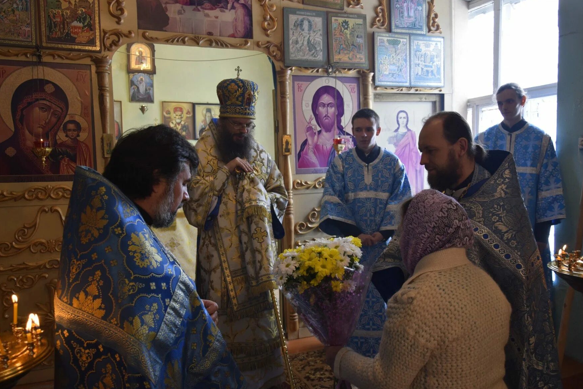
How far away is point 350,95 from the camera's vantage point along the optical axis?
4.98 metres

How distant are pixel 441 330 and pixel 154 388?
0.89 metres

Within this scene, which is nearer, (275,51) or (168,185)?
(168,185)

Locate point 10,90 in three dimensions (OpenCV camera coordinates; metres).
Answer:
(-2.23, -0.82, 3.70)

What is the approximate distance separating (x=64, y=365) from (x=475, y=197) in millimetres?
1824

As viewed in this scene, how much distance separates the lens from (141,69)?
439 cm

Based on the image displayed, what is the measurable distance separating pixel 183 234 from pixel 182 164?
3.02 meters

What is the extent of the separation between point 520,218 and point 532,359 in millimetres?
633

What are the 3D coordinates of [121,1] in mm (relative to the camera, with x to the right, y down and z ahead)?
(-1442, -1636, 3947)

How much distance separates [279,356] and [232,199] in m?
1.17

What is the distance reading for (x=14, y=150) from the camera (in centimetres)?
373

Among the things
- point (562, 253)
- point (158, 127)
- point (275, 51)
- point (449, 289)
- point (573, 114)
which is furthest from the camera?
point (275, 51)

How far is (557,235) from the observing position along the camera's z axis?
3942 millimetres

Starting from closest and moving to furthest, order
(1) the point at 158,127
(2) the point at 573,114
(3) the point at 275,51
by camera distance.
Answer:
(1) the point at 158,127 < (2) the point at 573,114 < (3) the point at 275,51

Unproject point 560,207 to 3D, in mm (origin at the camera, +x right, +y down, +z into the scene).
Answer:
(2137, 101, 3689)

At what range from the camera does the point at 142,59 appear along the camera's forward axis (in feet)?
14.3

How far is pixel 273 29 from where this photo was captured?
4507 mm

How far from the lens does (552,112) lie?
449 centimetres

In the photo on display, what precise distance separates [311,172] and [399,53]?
1.67 meters

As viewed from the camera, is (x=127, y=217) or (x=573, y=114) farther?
(x=573, y=114)

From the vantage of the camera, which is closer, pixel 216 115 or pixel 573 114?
pixel 573 114

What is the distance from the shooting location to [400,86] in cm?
518

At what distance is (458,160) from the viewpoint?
232 cm
